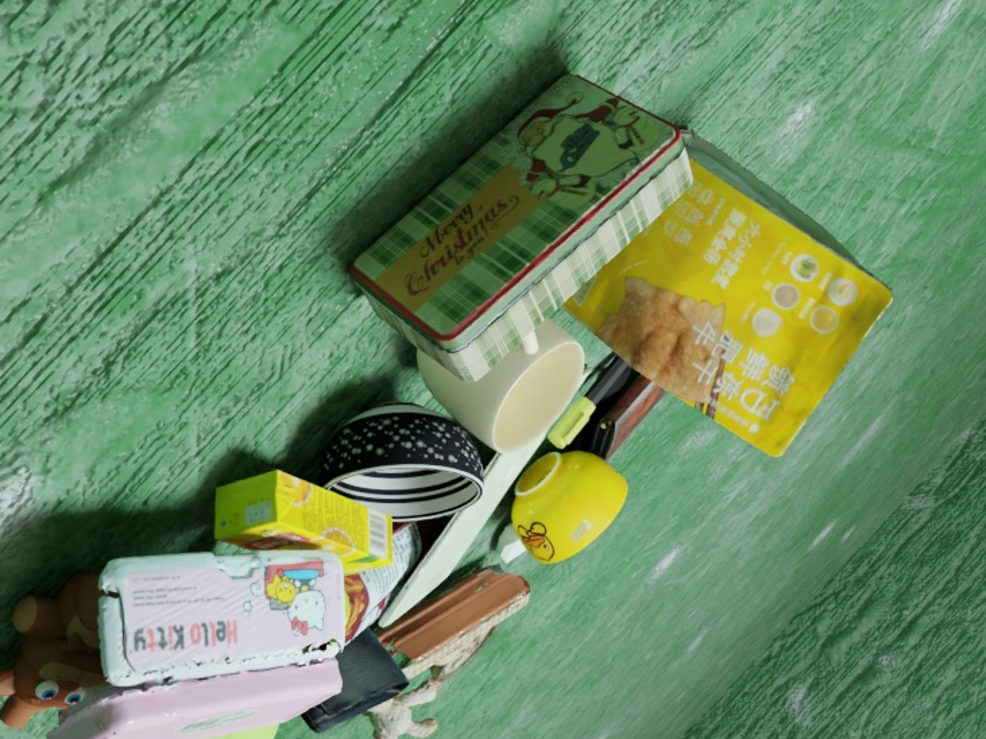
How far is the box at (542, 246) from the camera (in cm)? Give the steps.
Opposite edges: (404, 337), (654, 115)
Physical span ~ 21.0 cm
Span in pixels = sqrt((654 - 404)**2 + (337 - 115)**2) = 334 px
Focal length ~ 1240 px
Distance = focal length * physical span / span in pixels = 1240 * 21.0 / 334 = 78.0 cm
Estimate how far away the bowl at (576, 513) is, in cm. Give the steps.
Opposite edges: (523, 548), (608, 463)
Physical span ~ 11.5 cm
Span in pixels = sqrt((608 - 523)**2 + (548 - 463)**2) = 120 px
Distance = focal length * physical span / span in pixels = 1240 * 11.5 / 120 = 118.8 cm
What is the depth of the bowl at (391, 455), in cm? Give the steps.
Opposite edges: (319, 466), (484, 467)
Physical span ~ 12.1 cm
Span in pixels = sqrt((484 - 319)**2 + (467 - 466)**2) = 165 px
Distance = focal length * physical span / span in pixels = 1240 * 12.1 / 165 = 90.9 cm
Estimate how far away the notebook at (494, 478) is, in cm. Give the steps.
Opposite edges: (582, 350), (385, 626)
Physical span ~ 30.1 cm
Span in pixels = sqrt((582 - 385)**2 + (626 - 350)**2) = 339 px
Distance = focal length * physical span / span in pixels = 1240 * 30.1 / 339 = 110.1 cm
